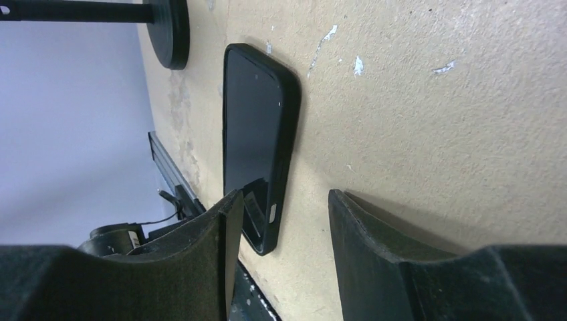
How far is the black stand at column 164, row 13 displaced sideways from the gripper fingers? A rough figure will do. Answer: Left 5 in.
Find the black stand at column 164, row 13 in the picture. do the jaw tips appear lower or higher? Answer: Lower.
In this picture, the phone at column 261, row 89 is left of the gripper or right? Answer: Left.
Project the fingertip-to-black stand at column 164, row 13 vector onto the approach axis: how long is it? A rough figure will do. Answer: 8 in.
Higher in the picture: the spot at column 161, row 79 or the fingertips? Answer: The spot at column 161, row 79.
